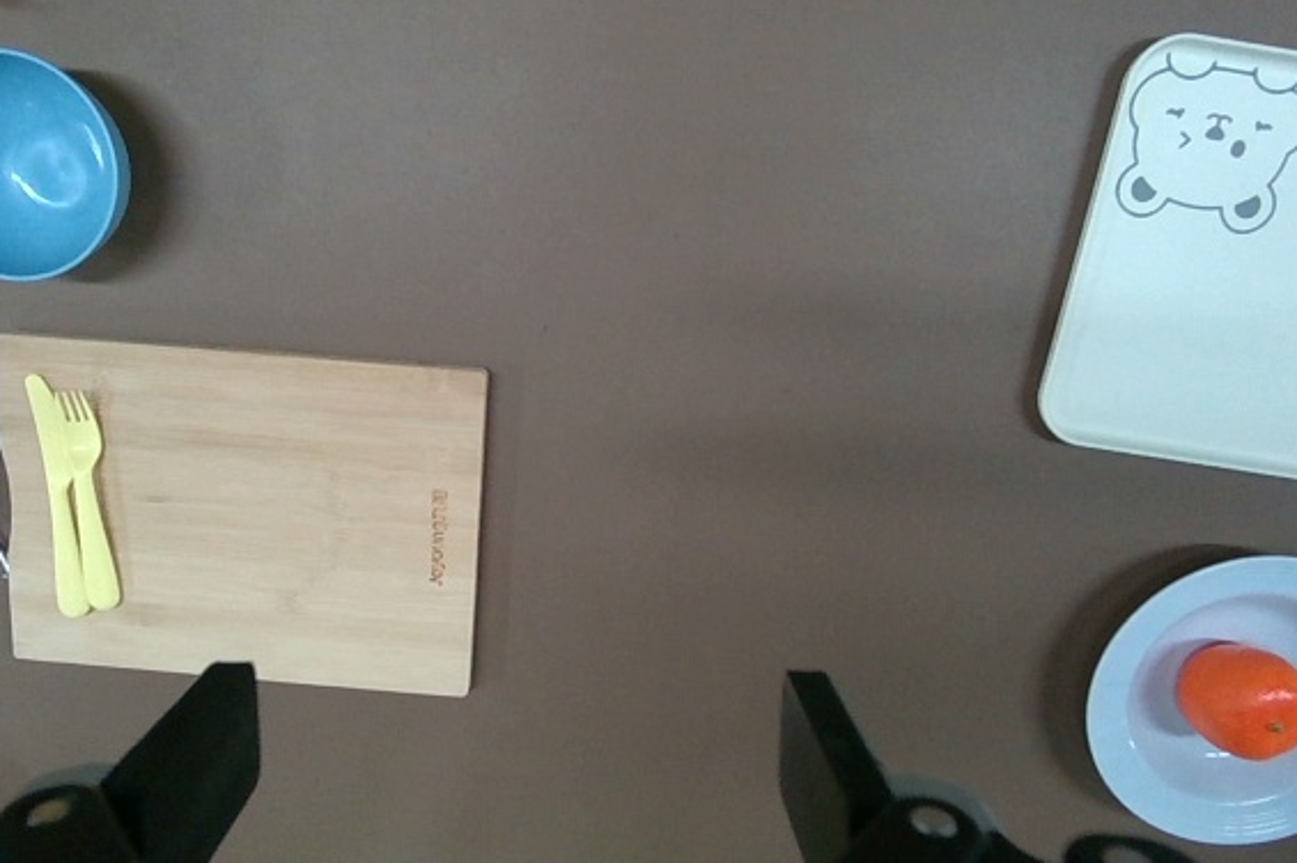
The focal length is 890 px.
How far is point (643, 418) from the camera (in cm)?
60.7
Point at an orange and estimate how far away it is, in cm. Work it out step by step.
Position in the image: (1240, 694)
Endpoints: (1239, 643), (1239, 756)
Size in the image = 756 - 643 = 113 px
True size ~ 7.3 cm
Depth = focal length * true size / size in the image = 890 * 7.3 / 113 = 57.5 cm
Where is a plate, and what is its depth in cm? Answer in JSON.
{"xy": [1199, 792], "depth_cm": 64.7}
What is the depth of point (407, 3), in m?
0.554
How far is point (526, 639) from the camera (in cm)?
64.0
